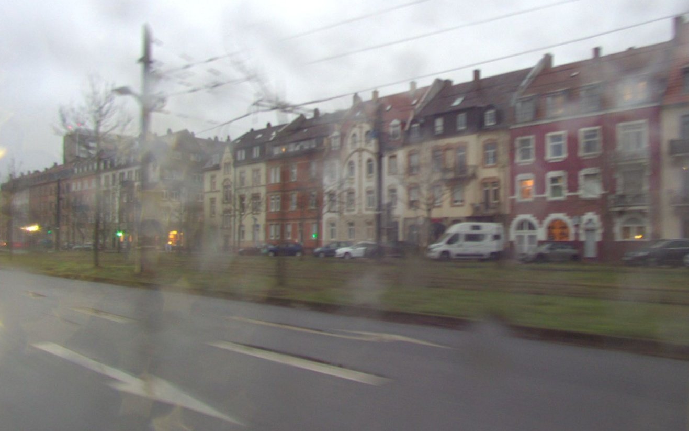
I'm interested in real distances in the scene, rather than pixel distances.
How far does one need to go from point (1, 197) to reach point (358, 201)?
105 feet

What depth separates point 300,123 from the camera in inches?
2879

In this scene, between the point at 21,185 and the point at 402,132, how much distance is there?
33.1 meters

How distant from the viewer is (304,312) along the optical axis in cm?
1050

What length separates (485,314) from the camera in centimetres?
843

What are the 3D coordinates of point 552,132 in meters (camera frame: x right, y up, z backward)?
(16.90, 6.54, -40.97)

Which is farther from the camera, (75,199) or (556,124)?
(75,199)

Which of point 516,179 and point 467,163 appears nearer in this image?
point 516,179

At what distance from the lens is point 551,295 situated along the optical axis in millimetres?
12436

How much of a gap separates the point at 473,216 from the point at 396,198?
10.0 metres

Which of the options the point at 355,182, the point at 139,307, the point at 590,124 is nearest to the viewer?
the point at 139,307

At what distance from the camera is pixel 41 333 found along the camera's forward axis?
9021 millimetres

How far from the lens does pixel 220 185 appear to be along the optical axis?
77235mm

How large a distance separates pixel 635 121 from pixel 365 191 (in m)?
27.7

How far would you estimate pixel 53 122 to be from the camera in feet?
73.4

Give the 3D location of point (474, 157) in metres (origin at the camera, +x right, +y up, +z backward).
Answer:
(11.66, 5.07, -45.94)

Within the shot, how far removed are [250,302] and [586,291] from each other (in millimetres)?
8806

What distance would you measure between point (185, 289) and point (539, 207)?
33520 mm

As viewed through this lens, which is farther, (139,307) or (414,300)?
(139,307)

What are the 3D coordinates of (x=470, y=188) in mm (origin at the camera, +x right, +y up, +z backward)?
(11192, 2347, -45395)

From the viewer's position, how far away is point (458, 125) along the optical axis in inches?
1875

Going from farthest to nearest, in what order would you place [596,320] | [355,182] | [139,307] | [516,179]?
[355,182] > [516,179] > [139,307] > [596,320]

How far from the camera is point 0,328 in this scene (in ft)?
32.0
